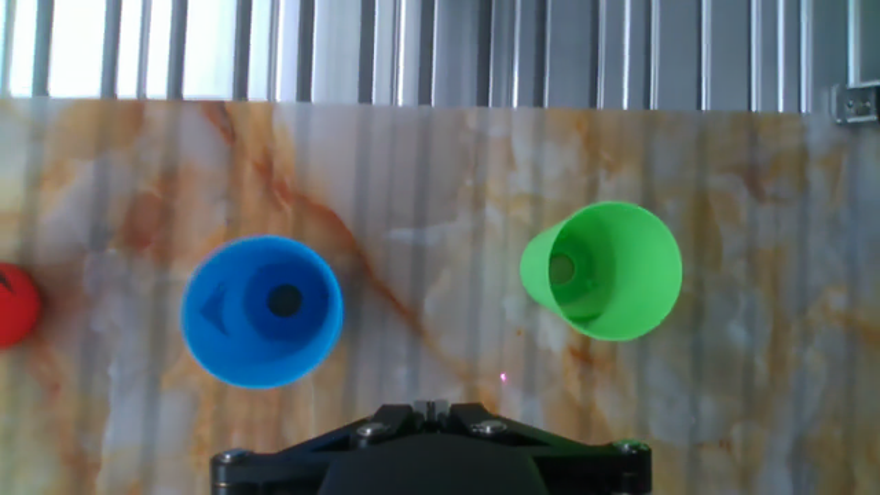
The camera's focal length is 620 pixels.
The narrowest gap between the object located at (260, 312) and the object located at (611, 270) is 10.9 cm.
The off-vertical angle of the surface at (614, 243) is 5 degrees.
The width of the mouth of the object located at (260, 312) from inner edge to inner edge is 7.1 cm.
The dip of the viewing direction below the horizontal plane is 82 degrees.
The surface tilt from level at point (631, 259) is 85 degrees.
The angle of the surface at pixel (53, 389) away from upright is 90 degrees.
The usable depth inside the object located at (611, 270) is 9.0 cm.
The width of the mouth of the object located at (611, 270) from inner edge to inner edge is 7.0 cm.
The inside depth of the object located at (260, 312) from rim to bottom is 9.0 cm.
